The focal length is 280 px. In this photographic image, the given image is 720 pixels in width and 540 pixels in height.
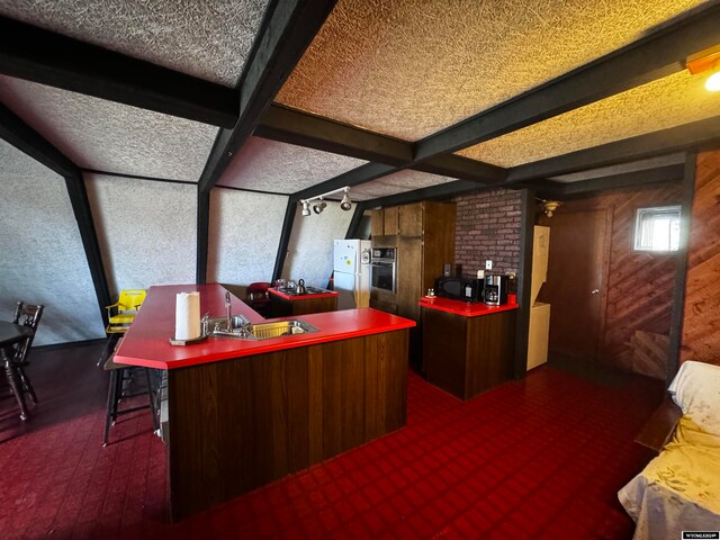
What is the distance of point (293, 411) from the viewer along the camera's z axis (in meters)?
1.99

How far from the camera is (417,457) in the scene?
215 centimetres

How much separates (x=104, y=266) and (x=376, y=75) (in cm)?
444

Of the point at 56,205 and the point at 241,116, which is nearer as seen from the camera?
the point at 241,116

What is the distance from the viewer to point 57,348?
4.00 meters

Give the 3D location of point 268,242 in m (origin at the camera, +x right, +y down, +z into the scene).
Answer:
(-1.59, -0.48, 4.87)

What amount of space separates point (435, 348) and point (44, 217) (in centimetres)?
473

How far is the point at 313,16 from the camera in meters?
0.87

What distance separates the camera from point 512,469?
2.02m

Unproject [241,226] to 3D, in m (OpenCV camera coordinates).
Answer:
(-1.87, -0.68, 4.44)

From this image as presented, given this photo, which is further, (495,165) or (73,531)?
(495,165)

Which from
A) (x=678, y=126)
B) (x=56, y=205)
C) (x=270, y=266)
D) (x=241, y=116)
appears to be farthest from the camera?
(x=270, y=266)

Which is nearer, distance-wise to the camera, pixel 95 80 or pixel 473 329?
pixel 95 80

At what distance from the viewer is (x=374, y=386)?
2.34 m

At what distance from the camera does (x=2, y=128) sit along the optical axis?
1833 millimetres

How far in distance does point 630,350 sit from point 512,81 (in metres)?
4.03

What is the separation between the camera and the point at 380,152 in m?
2.16

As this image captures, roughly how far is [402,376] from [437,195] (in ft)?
8.07

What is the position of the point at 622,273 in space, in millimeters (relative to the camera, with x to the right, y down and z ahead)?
(3407, 51, 3652)

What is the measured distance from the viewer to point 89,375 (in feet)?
10.9

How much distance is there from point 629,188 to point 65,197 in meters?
6.67

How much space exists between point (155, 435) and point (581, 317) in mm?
5196

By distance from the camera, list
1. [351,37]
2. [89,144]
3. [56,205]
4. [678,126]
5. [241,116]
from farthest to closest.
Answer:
[56,205]
[89,144]
[678,126]
[241,116]
[351,37]
